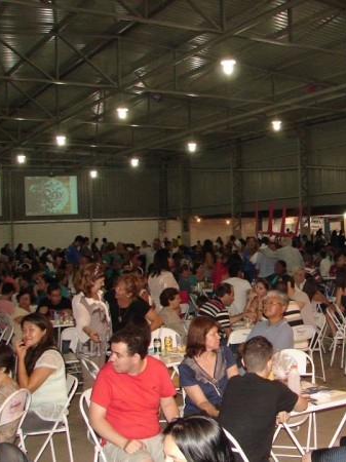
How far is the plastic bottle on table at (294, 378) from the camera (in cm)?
406.2
